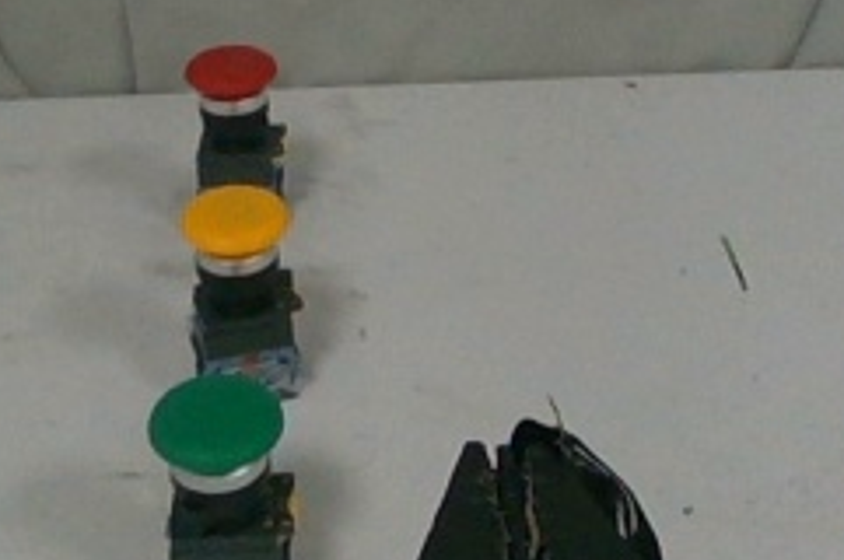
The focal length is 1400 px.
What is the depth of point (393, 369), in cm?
52.4
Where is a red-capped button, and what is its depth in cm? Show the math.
Pixel: (222, 71)
Edges: (187, 71), (274, 71)
Size in the image = 274 − 187 = 87 px
True size ≈ 3.6 cm
Depth = focal length × true size ÷ size in the image = 1400 × 3.6 ÷ 87 = 57.9 cm
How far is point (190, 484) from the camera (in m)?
0.385
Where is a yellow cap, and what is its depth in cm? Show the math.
Pixel: (232, 225)
Edges: (183, 222), (288, 222)
Size in the image = 288 − 183 = 105 px
True size ≈ 3.6 cm
Depth = focal length × true size ÷ size in the image = 1400 × 3.6 ÷ 105 = 48.0 cm
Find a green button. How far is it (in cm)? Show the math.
Pixel: (215, 421)
Edges: (148, 425), (281, 425)
Size in the image = 281 − 148 = 133 px
True size ≈ 3.7 cm
Depth = focal length × true size ÷ size in the image = 1400 × 3.7 ÷ 133 = 38.9 cm
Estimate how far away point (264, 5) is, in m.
0.671
